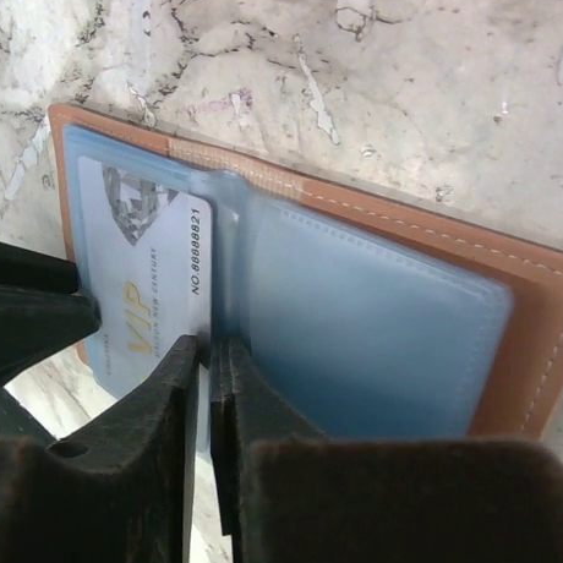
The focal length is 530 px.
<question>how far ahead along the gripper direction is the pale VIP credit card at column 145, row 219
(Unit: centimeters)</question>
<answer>Close to 3.0 cm.</answer>
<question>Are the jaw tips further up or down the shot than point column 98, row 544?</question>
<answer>The jaw tips are further up in the shot.</answer>
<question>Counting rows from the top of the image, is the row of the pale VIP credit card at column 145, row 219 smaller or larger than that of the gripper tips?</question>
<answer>The row number is smaller for the pale VIP credit card at column 145, row 219.</answer>
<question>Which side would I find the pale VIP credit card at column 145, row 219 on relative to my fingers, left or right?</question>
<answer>I'm going with left.</answer>
